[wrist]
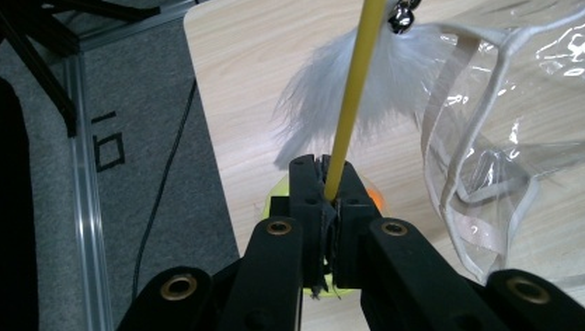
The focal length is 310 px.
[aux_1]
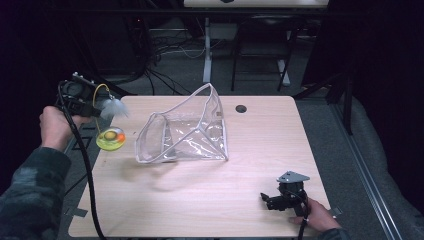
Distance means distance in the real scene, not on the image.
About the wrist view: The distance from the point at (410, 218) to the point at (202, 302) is 298 mm.
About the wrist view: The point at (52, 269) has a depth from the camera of 1017 mm.
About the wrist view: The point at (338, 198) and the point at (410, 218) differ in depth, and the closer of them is the point at (338, 198).
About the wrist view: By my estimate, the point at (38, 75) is 1035 mm from the camera.
